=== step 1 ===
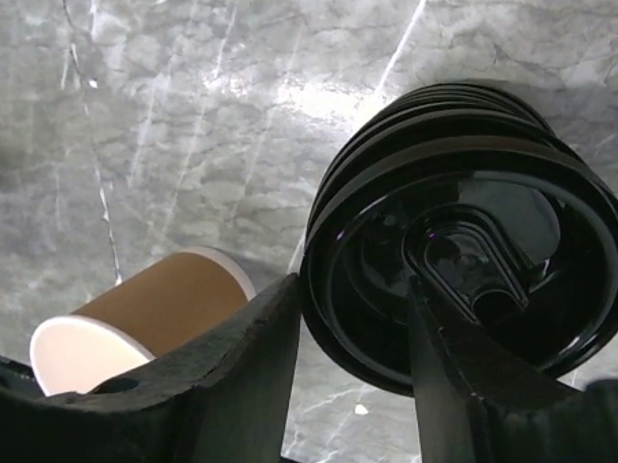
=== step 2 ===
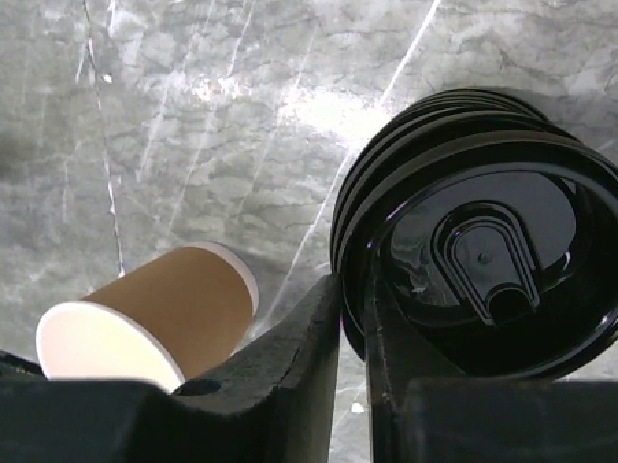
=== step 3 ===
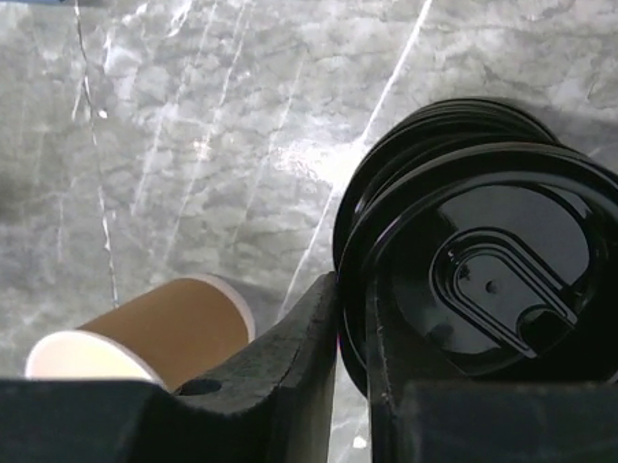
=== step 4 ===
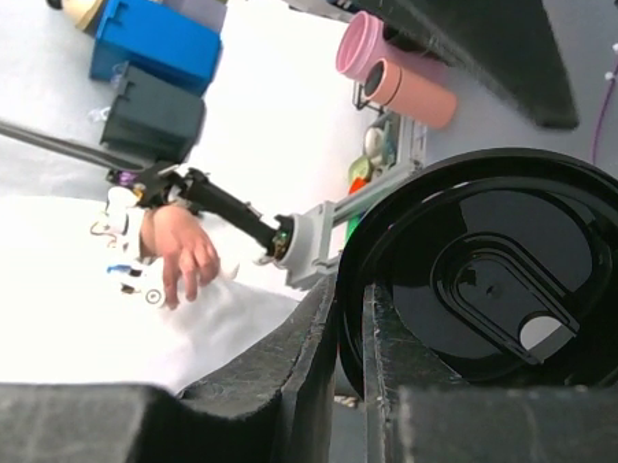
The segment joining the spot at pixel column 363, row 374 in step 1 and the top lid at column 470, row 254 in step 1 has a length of 48 mm.
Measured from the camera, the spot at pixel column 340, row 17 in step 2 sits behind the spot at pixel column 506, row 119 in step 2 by 98 mm.
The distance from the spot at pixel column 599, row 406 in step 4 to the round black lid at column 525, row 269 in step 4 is 122 mm.
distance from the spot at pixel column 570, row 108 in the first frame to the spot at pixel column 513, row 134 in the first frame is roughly 87 mm
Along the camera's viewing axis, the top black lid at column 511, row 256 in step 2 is 154 mm out.
